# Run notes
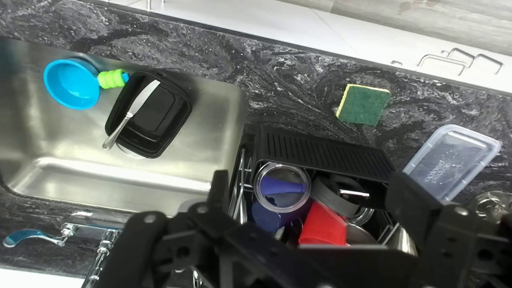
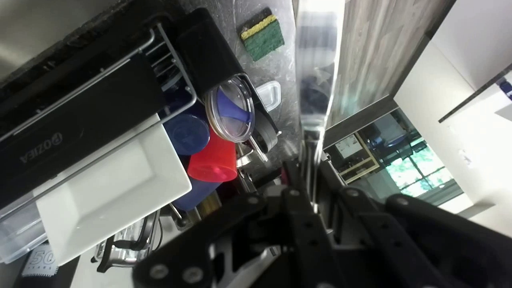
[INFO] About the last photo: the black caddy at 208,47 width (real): 57 millimetres
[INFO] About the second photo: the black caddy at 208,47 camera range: 348 millimetres
